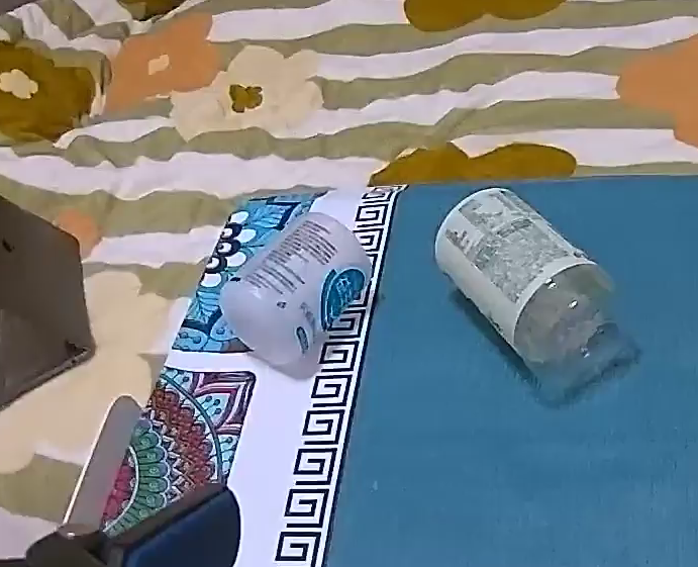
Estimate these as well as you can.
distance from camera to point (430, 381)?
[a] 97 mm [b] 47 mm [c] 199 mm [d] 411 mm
d
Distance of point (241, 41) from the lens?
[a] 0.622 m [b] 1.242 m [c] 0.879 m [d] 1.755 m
b
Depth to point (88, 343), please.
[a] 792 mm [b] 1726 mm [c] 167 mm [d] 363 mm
a
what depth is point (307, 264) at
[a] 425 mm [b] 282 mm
a
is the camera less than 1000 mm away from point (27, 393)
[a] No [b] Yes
b
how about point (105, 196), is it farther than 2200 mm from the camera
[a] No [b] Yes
a
